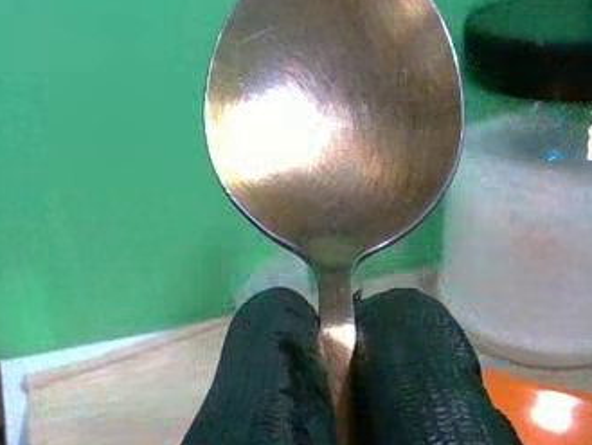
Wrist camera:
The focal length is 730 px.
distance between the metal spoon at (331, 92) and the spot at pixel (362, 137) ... 9 mm
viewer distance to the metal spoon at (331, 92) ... 118 mm
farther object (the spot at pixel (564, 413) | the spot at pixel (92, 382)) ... The spot at pixel (92, 382)
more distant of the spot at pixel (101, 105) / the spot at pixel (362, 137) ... The spot at pixel (101, 105)
